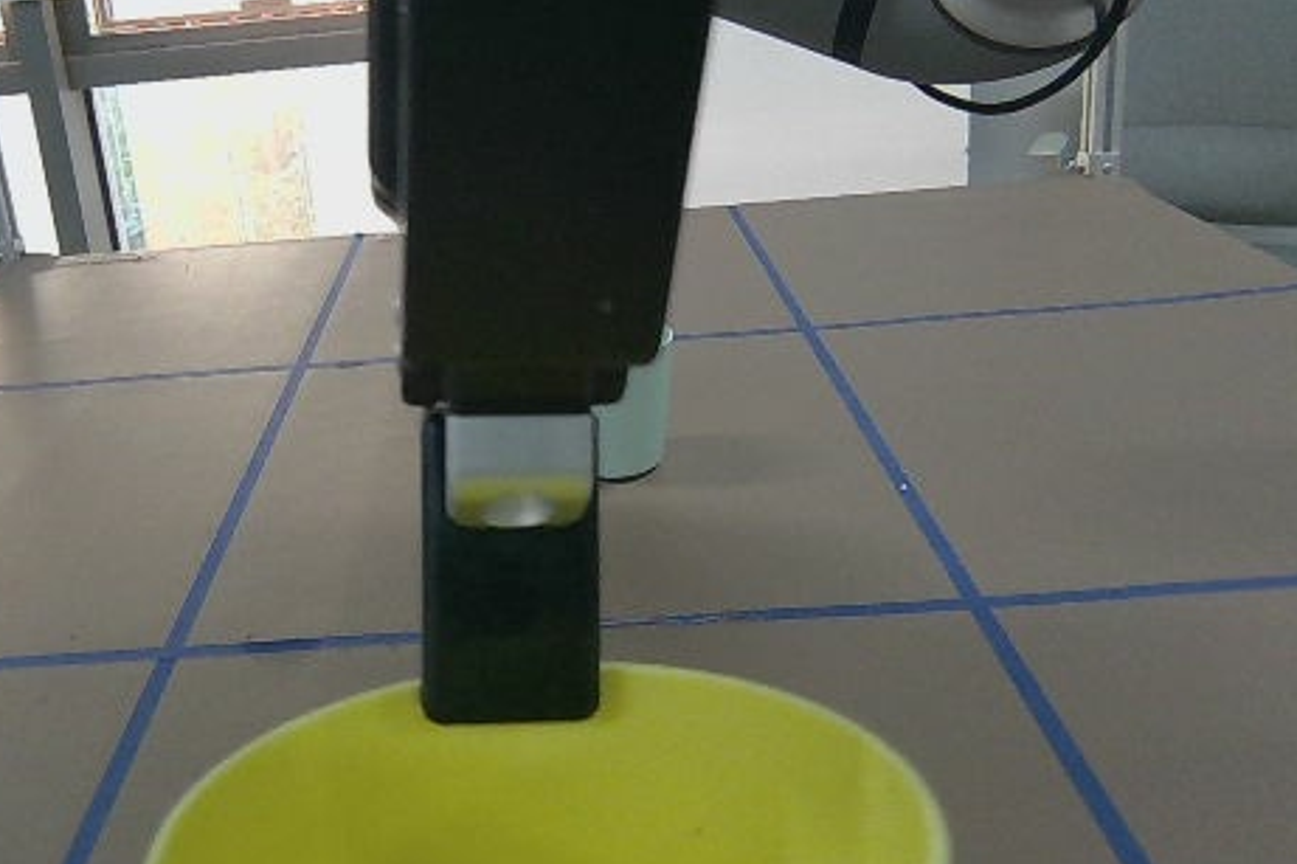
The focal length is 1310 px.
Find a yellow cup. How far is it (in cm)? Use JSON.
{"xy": [718, 831], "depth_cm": 15.6}
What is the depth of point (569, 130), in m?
0.128
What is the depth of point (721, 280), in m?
1.152
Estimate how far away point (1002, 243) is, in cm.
118.9
